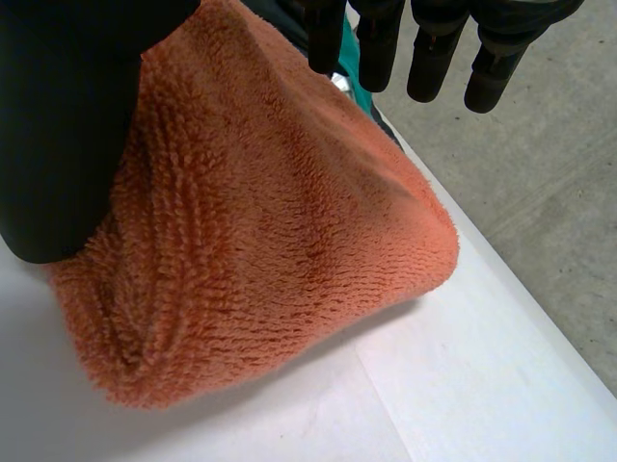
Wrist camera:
distance camera to the spot at (528, 318) ... 0.45 m.
the spot at (420, 389) observed depth ... 0.18 m.
Euclidean distance the spot at (528, 318) to the spot at (420, 389) ... 0.34 m.
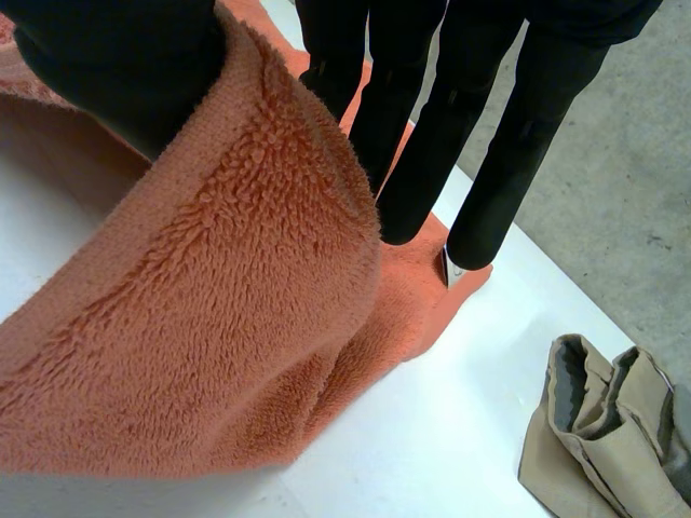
distance camera to the spot at (97, 144) ... 0.21 m.
the spot at (485, 475) observed depth ... 0.21 m.
Euclidean distance the spot at (485, 475) to the spot at (482, 153) ... 0.49 m.
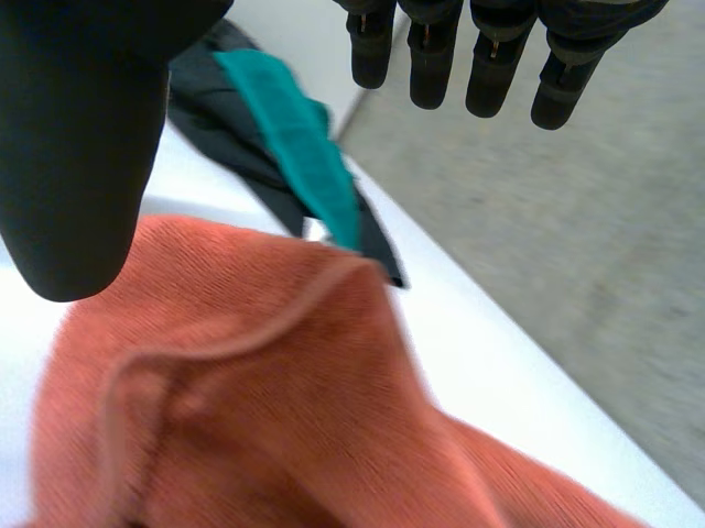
distance camera to the spot at (311, 218) ... 0.47 m.
the spot at (563, 455) observed depth ... 0.41 m.
Euclidean distance the spot at (311, 218) to the spot at (683, 319) ... 0.45 m.
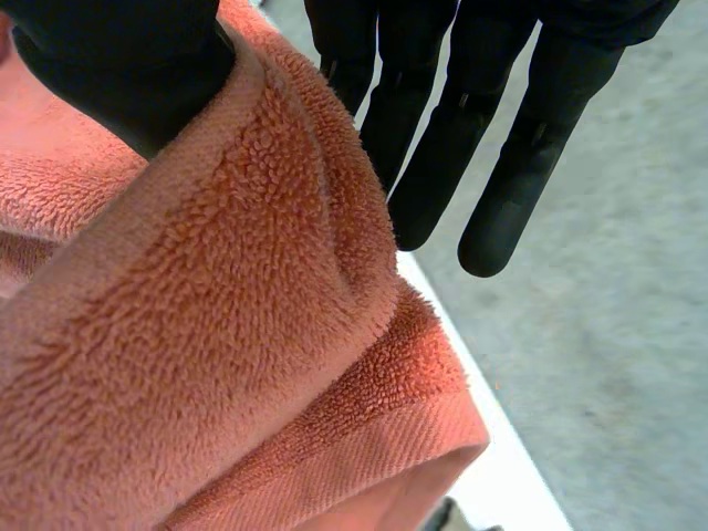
distance camera to the spot at (607, 305) ... 0.56 m.
the spot at (554, 443) observed depth ... 0.61 m.
Euclidean distance the spot at (395, 154) to the spot at (639, 70) ... 0.57 m.
